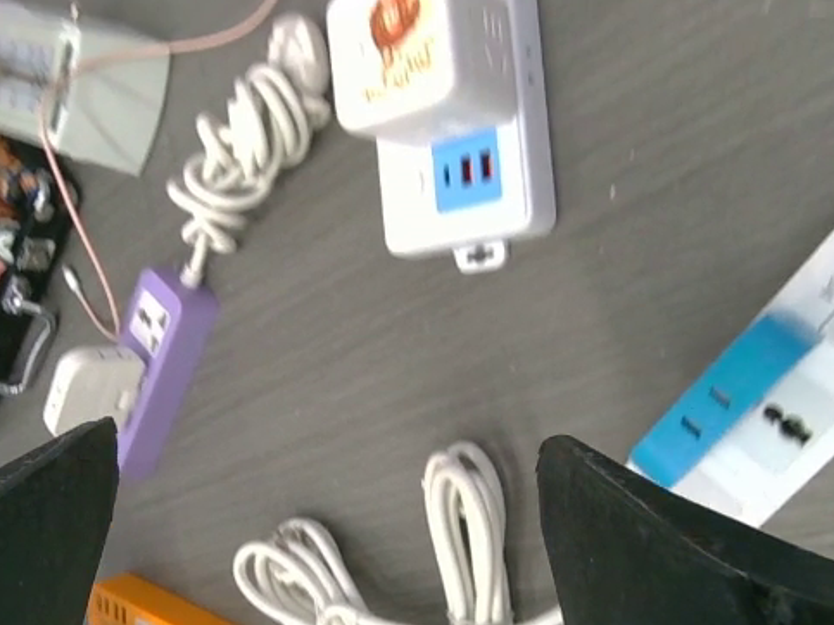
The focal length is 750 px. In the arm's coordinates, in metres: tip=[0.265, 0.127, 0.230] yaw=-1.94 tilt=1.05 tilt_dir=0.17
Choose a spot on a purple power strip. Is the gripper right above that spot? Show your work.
Purple power strip: pixel (175, 309)
Going straight down, the gripper lands at: (679, 391)
Offset right in the image ≈ -0.294 m
Offset up in the image ≈ 0.040 m
Image right, in the arm's axes = (cos(yaw), sin(yaw)) = (cos(-1.94), sin(-1.94)) = (-0.361, -0.933)
Image up, in the arm's axes = (-sin(yaw), cos(yaw)) = (0.933, -0.361)
Move = offset right × image right + offset up × image up = -0.294 × (-0.361, -0.933) + 0.040 × (0.933, -0.361) = (0.143, 0.260) m
New position = tip + move = (0.265, 0.127) + (0.143, 0.260) = (0.408, 0.387) m
Distance to move = √(0.143² + 0.260²) = 0.297 m
Lined up (within 0.02 m)? 0.297 ≥ 0.02, so no
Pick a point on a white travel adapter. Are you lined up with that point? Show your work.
White travel adapter: pixel (418, 26)
Going straight down, the gripper lands at: (679, 391)
Offset right in the image ≈ -0.065 m
Offset up in the image ≈ 0.139 m
Image right, in the arm's axes = (cos(yaw), sin(yaw)) = (cos(-1.94), sin(-1.94)) = (-0.361, -0.933)
Image up, in the arm's axes = (-sin(yaw), cos(yaw)) = (0.933, -0.361)
Move = offset right × image right + offset up × image up = -0.065 × (-0.361, -0.933) + 0.139 × (0.933, -0.361) = (0.153, 0.010) m
New position = tip + move = (0.265, 0.127) + (0.153, 0.010) = (0.418, 0.137) m
Distance to move = √(0.153² + 0.010²) = 0.153 m
Lined up (within 0.02 m)? 0.153 ≥ 0.02, so no
